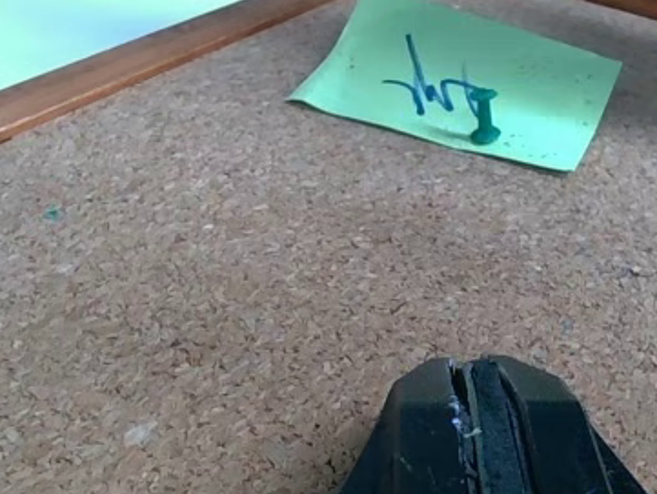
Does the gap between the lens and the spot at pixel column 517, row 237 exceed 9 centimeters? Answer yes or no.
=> yes
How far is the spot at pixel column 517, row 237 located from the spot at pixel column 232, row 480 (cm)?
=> 7.9 centimeters
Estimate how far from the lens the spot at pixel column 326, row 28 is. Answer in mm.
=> 238 millimeters
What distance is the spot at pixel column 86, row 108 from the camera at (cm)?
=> 19.5 centimeters
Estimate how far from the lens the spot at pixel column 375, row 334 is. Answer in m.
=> 0.127 meters
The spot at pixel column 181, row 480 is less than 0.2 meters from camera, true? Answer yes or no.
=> yes
